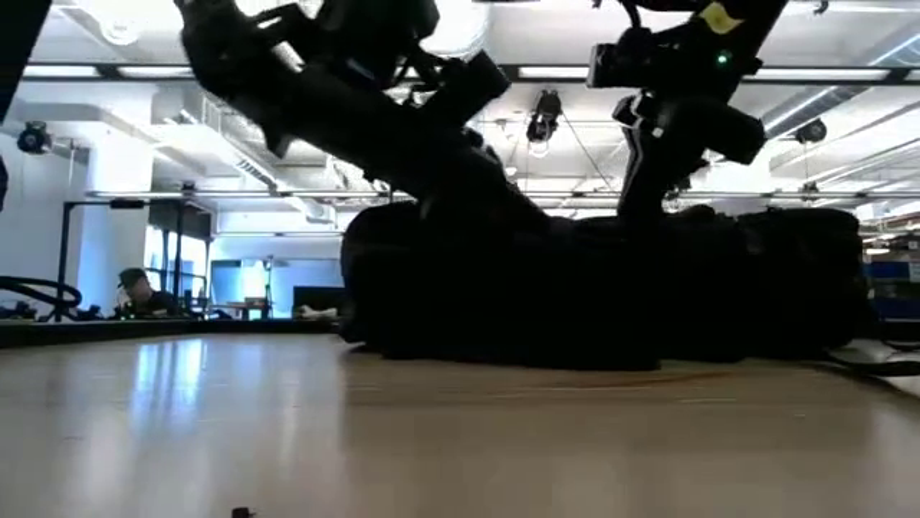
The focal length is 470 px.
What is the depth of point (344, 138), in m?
0.32
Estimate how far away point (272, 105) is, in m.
0.34
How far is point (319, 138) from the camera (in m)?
0.32
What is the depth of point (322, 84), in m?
0.31
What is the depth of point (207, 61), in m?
0.31
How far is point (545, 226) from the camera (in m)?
0.36
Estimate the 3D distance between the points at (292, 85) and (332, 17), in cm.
5.4
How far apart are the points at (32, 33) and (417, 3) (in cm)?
33.5
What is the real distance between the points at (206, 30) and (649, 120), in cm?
33.6
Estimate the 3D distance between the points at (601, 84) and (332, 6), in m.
0.20
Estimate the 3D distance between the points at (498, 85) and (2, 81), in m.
0.41
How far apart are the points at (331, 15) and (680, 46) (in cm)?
24.8
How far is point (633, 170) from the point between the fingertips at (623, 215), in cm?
3.9
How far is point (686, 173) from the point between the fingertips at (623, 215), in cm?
6.0
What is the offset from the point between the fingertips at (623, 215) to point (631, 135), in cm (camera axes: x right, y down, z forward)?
0.2, -6.5, -1.5
